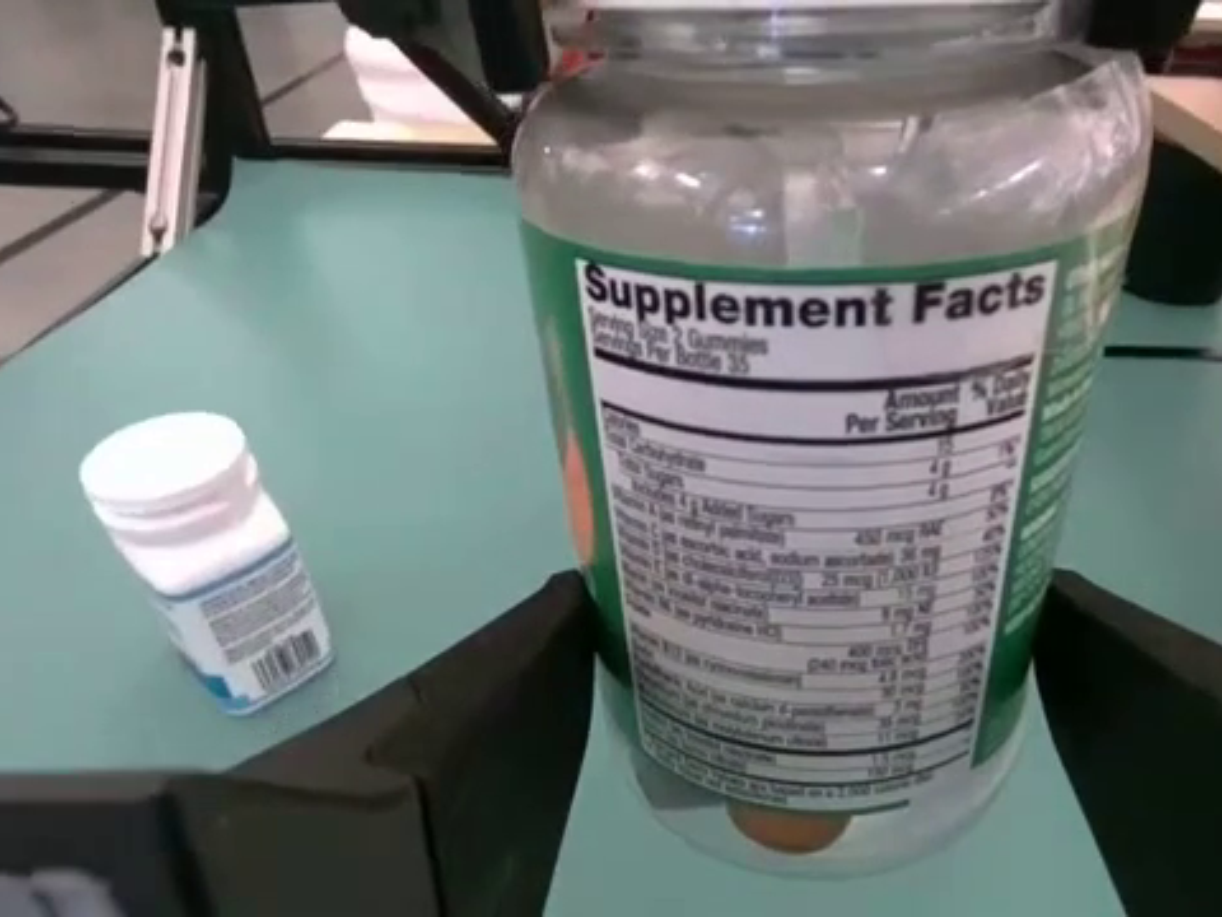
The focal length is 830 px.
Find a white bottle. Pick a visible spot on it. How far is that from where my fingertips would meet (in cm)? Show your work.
Where the fingertips would meet: pixel (809, 601), depth ~ 10.9 cm
White bottle: pixel (184, 510), depth ~ 21.5 cm
Ahead = object depth - fingertip depth = 21.5 - 10.9 = 10.6 cm
Right of the fingertips ~ -15.4 cm
Down from the fingertips ~ -0.5 cm
Total distance = sqrt(ahead**2 + right**2 + down**2) = sqrt(10.6**2 + (-15.4)**2 + (-0.5)**2) = 18.7 cm
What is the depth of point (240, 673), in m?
0.242
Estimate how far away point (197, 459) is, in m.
0.221
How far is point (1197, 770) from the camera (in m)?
0.071
